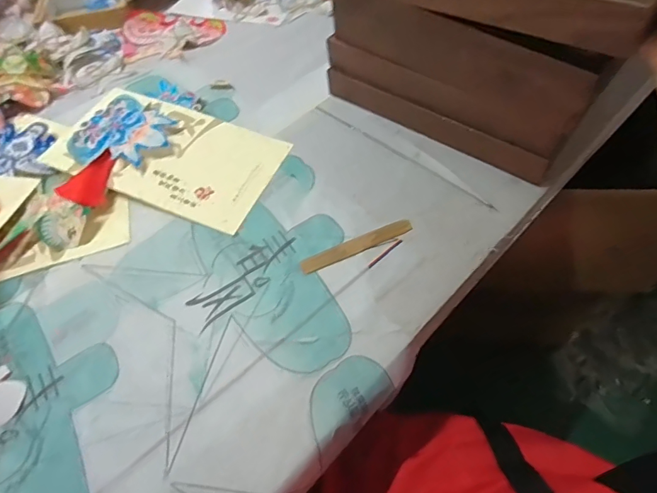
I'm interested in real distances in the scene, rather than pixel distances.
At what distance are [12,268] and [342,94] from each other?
514mm

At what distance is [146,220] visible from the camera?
602mm

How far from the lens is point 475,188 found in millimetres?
579

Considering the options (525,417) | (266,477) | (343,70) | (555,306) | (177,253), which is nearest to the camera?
(266,477)

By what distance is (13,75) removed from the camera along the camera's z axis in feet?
2.49

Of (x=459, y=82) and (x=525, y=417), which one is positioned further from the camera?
(x=525, y=417)

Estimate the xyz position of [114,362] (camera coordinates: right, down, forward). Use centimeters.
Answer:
(-23.5, 12.8, 50.3)

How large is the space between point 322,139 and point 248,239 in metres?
0.19

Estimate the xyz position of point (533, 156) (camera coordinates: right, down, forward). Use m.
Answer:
(0.257, -0.112, 0.536)

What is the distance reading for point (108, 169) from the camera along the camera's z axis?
2.075 ft

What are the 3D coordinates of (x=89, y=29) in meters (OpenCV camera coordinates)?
(-0.440, -0.399, 0.842)

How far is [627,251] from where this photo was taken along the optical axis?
62.9 cm

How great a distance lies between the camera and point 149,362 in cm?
49.0

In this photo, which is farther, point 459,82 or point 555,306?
point 555,306

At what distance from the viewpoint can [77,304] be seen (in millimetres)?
545

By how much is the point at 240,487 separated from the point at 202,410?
3.27 inches

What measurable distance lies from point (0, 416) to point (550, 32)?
66.7 centimetres

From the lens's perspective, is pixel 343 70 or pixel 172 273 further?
pixel 343 70

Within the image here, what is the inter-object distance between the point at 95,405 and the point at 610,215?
696 millimetres

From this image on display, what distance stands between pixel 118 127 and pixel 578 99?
60.0 cm

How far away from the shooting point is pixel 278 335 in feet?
1.62

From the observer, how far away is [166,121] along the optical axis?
2.177 ft

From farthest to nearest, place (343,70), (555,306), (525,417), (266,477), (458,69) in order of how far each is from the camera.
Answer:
(525,417), (555,306), (343,70), (458,69), (266,477)
